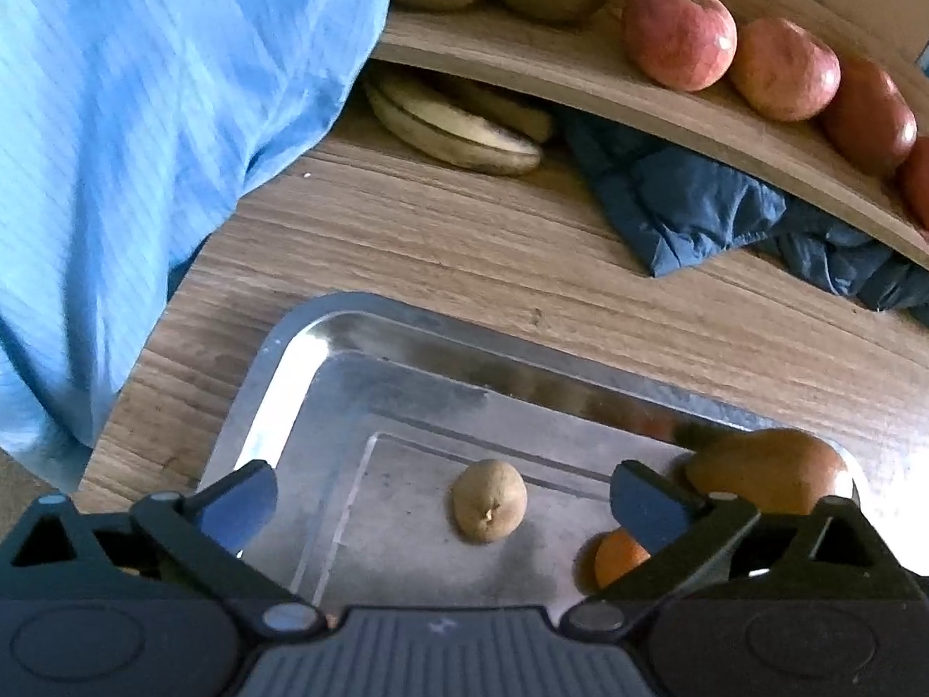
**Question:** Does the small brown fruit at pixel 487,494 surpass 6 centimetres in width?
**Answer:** No.

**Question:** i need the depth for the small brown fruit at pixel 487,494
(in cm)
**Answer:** 17.6 centimetres.

